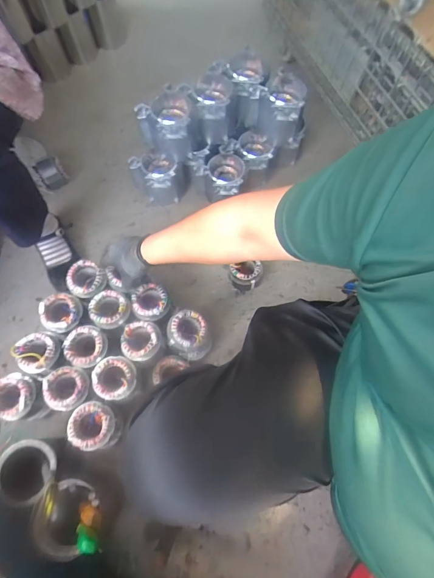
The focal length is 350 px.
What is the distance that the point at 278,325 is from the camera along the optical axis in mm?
476

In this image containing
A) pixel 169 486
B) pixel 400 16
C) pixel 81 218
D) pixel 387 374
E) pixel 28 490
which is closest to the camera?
pixel 387 374

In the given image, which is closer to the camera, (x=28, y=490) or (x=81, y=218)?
(x=28, y=490)

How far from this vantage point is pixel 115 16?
112.0cm

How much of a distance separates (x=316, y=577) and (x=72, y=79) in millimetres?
1464

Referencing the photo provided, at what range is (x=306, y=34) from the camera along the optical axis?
925 mm

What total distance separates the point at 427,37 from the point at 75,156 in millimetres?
890

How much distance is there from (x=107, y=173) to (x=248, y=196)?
67.0 cm

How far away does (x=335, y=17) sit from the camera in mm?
821

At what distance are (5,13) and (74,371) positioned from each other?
3.080 feet

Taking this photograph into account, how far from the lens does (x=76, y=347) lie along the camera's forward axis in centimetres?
73.0

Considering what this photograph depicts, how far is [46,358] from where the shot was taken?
2.280ft

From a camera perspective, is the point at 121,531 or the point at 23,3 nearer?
the point at 121,531

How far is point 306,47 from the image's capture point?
0.946 meters

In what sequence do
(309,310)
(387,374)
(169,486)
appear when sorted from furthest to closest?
(309,310)
(169,486)
(387,374)

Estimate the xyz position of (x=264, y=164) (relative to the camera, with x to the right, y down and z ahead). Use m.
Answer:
(0.123, -0.323, 0.905)

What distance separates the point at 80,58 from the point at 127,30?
0.671 ft

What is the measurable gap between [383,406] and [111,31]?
1.397m

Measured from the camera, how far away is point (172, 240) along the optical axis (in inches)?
22.06

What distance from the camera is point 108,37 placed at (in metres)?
1.199

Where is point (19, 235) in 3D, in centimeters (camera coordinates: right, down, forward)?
(-39.9, -10.7, 70.1)

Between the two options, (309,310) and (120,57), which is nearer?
(309,310)

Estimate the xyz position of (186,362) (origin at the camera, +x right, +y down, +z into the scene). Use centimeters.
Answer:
(-6.7, 16.3, 77.6)
